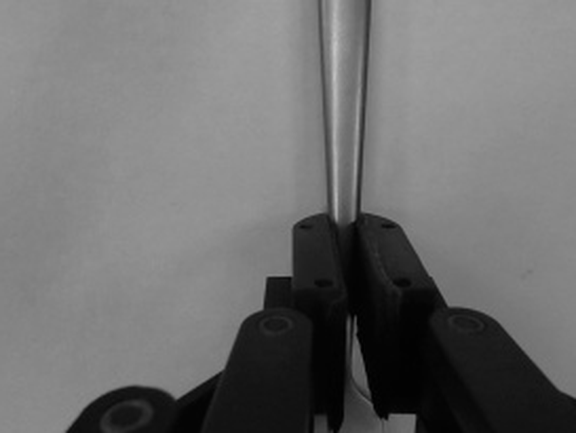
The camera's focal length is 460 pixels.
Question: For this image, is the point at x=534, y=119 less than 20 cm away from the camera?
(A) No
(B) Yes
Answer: B

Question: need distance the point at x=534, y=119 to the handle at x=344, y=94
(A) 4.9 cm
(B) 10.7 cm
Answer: A

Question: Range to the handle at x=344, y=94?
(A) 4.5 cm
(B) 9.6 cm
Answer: B

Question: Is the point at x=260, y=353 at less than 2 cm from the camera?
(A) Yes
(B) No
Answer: B

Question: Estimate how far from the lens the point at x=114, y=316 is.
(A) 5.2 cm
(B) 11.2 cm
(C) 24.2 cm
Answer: B

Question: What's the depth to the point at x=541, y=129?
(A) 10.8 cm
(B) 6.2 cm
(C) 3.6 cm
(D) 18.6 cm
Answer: A

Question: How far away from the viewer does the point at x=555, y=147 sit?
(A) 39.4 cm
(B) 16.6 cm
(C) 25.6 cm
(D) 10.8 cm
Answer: D

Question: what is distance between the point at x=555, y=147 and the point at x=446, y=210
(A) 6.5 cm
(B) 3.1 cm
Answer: B

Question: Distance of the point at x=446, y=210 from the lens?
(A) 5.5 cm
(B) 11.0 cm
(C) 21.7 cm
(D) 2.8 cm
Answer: B

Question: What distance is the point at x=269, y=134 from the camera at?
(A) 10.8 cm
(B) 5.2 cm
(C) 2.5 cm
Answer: A

